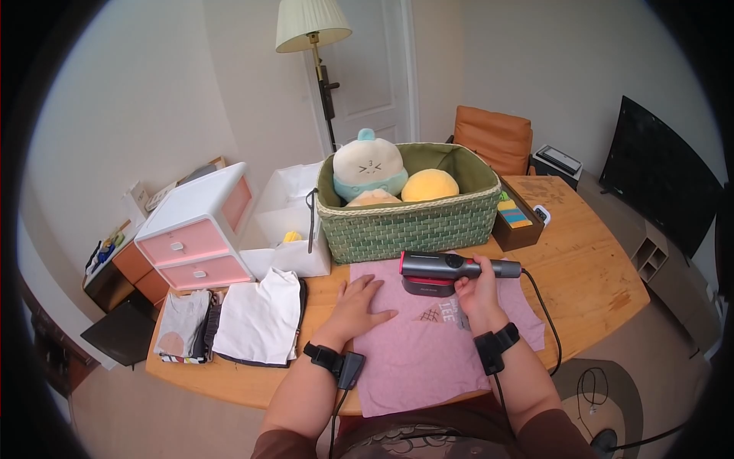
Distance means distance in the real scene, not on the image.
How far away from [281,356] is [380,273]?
0.28 metres

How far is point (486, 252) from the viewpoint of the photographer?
20.69 inches

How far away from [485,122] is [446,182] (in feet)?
3.14

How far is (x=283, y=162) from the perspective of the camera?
147.1cm

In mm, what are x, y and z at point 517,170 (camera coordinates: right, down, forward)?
(1010, -503, 1406)

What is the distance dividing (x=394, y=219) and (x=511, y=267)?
0.25 metres

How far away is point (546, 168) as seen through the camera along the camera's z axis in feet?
4.22

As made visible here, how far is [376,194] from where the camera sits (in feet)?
1.80

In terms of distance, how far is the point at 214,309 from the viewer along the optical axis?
0.46 meters

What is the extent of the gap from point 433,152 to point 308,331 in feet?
1.91

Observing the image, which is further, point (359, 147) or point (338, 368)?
point (359, 147)

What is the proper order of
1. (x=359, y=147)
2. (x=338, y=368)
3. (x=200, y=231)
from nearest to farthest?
(x=338, y=368) < (x=200, y=231) < (x=359, y=147)

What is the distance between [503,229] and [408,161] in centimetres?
33.7

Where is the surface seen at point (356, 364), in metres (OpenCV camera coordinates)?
(-0.033, 0.207, 0.355)

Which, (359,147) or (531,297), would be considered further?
(359,147)

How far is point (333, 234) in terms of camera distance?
484 millimetres

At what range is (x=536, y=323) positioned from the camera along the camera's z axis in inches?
15.13

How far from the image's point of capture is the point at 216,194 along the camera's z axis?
0.49 metres

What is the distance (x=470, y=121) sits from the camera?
1298 mm

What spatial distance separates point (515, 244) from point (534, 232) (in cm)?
7.0

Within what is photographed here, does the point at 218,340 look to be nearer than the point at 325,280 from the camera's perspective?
Yes

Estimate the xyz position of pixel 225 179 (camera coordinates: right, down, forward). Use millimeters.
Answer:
(-381, -155, 491)

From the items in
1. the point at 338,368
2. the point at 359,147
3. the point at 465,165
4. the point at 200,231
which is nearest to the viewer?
the point at 338,368
